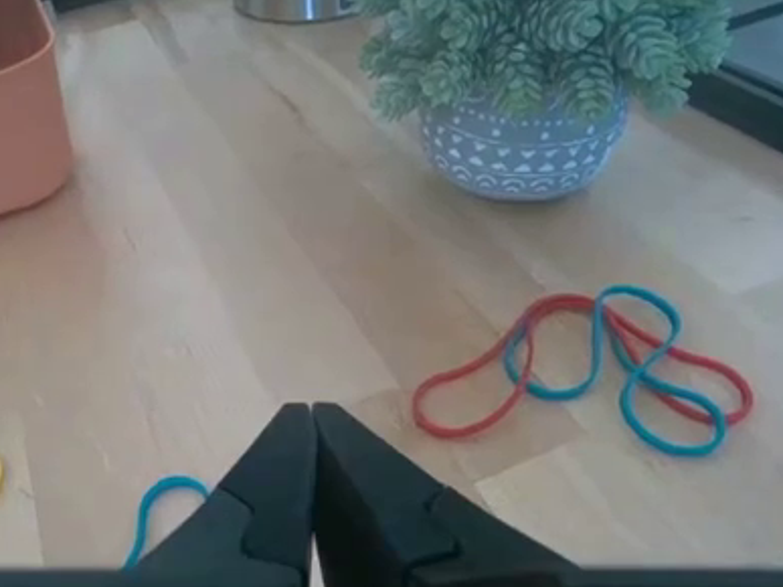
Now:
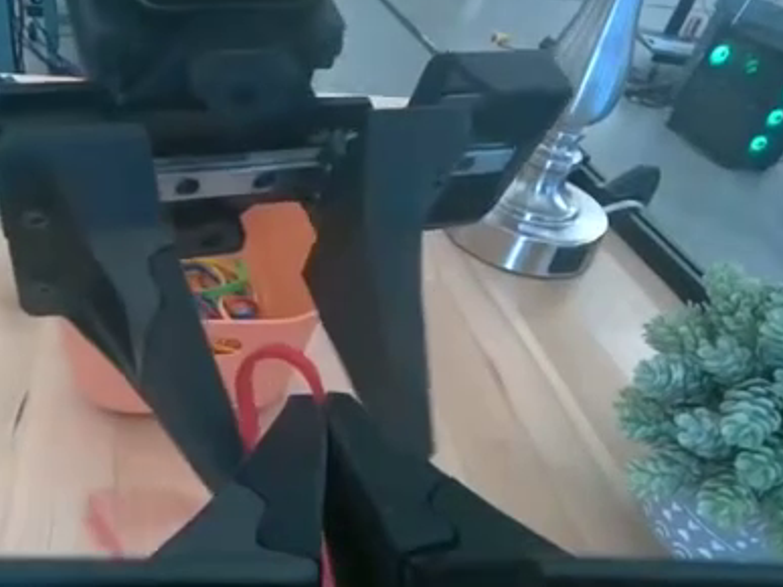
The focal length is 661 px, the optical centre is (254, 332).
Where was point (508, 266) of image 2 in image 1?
[307, 16]
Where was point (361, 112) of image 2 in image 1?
out of view
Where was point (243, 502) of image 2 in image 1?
on the gripper
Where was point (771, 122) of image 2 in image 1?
out of view
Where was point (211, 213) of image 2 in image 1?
out of view
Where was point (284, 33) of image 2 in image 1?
out of view
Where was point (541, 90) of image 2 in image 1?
out of view
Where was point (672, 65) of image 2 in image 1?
out of view
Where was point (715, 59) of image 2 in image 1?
out of view
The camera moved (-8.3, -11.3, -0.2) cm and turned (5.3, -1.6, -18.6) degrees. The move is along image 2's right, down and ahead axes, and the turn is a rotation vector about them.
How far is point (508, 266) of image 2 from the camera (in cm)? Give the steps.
Match in image 1: (307, 16)
Lens distortion: small
Corrected for the turn = (307, 16) rotated by (-5.3, 1.6, 18.6) degrees = (408, 121)
Shift in y = 121 - 266 = -145 px
Pixels from centre = 121 - 332 = -211 px
Depth = (focal length * move down - pixels from centre * move ahead) / shift = (661 * (-11.3) - (-211) * (-0.2)) / (-145) = (-7469.3 - 42.2) / (-145) = -7511.5 / (-145) = 51.8 cm
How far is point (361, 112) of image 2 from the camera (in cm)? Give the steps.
Match in image 1: out of view, so can't triangulate
Depth ~ 16.9 cm
